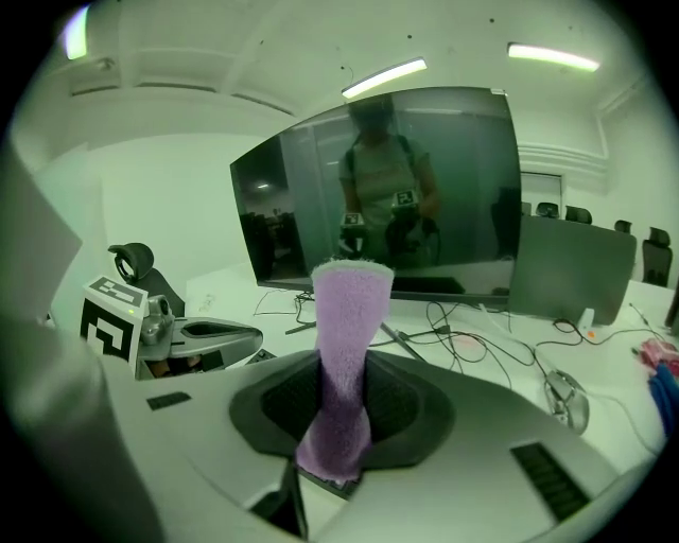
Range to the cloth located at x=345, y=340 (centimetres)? 8.8
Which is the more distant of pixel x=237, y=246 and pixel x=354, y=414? pixel x=237, y=246
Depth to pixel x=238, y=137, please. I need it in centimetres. 167.8
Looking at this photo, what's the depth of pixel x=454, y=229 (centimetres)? 21.9
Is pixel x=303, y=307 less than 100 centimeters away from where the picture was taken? yes
